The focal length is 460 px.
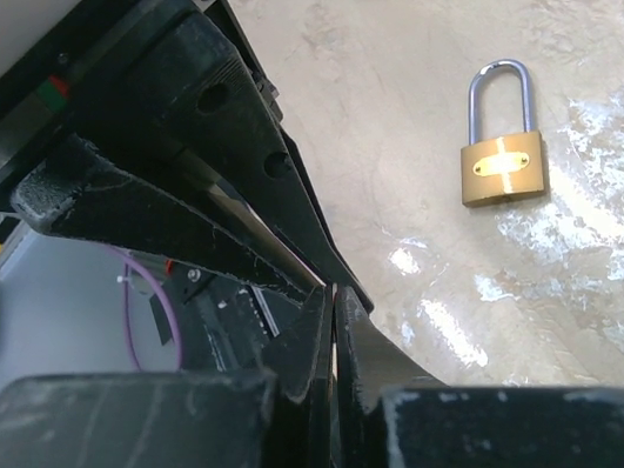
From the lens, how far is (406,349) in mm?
341

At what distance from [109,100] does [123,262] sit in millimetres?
543

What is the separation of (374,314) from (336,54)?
27.3 cm

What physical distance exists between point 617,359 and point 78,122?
11.53 inches

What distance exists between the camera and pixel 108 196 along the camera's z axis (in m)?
0.103

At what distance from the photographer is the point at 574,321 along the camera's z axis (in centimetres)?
27.6

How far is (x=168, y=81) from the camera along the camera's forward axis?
3.73 inches

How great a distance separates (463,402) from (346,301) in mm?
92

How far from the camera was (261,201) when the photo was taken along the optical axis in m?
0.133

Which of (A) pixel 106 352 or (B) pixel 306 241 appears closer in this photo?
(B) pixel 306 241

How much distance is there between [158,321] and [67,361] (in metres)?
0.198

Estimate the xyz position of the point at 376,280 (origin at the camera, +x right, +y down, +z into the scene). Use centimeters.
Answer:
(5.3, 3.8, 37.3)

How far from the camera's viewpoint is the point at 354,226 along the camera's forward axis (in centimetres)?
40.2

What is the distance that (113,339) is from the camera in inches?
22.59

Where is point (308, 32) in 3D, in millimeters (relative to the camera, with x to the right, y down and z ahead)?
(-4, -223, 515)

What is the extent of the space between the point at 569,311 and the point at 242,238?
234mm

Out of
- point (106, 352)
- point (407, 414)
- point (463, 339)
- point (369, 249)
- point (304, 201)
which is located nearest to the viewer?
point (407, 414)

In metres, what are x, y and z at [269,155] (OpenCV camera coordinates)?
(-0.011, -0.021, 0.126)

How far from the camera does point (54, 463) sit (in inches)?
1.20

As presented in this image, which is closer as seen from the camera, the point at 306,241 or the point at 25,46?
the point at 25,46

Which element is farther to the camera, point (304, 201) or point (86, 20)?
point (304, 201)

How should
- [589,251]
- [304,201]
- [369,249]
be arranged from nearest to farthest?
[304,201] → [589,251] → [369,249]

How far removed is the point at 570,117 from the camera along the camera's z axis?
31.1 centimetres
